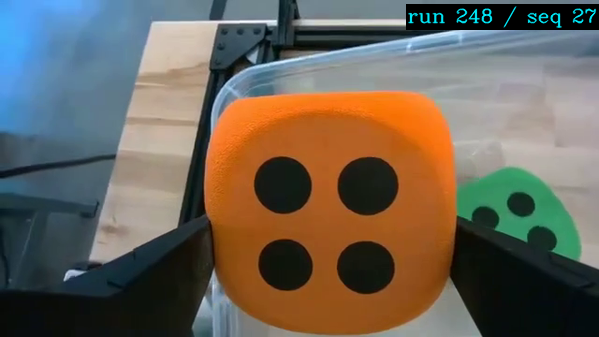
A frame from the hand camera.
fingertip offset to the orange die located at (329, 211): left: 0 cm, up: 1 cm, back: 2 cm
